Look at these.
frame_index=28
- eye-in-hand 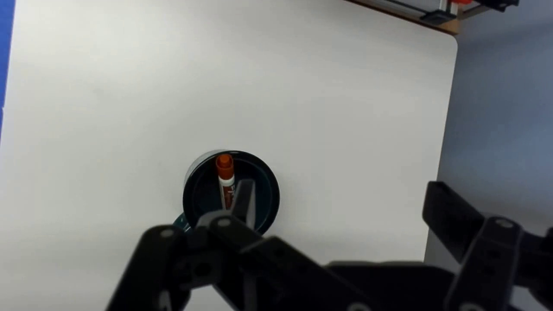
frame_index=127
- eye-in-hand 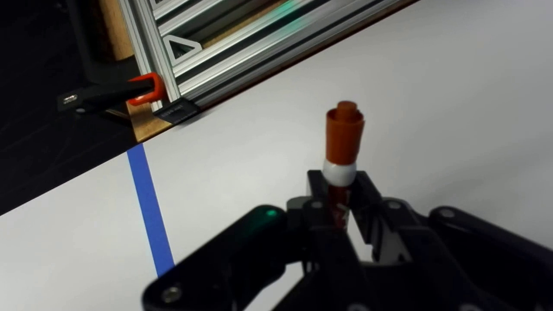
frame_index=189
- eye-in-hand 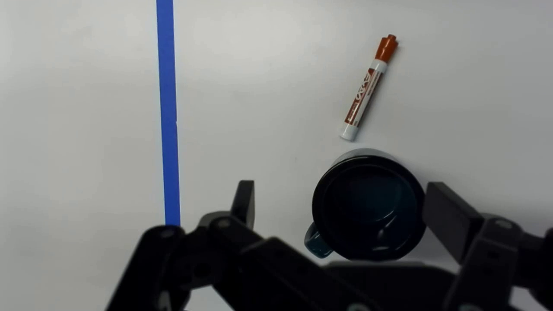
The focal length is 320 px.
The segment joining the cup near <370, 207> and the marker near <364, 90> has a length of 5 inches.
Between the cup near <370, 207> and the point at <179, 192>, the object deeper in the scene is the point at <179, 192>.
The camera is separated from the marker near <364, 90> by 14 inches.
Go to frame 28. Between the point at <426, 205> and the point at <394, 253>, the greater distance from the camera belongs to the point at <394, 253>.
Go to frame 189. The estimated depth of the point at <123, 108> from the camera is 17 inches.
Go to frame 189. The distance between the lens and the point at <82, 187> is 19 inches.
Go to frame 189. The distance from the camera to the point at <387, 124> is 14 inches.
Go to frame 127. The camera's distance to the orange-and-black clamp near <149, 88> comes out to 14 inches.
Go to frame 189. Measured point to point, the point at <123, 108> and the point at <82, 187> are 6 inches apart.
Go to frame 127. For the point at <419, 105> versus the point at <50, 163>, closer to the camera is the point at <419, 105>.
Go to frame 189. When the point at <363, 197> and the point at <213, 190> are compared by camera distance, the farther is the point at <213, 190>.
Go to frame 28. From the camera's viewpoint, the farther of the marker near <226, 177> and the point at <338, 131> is the point at <338, 131>.
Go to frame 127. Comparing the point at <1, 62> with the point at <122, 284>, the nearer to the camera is the point at <122, 284>.
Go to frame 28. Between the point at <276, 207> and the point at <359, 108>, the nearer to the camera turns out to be the point at <276, 207>.
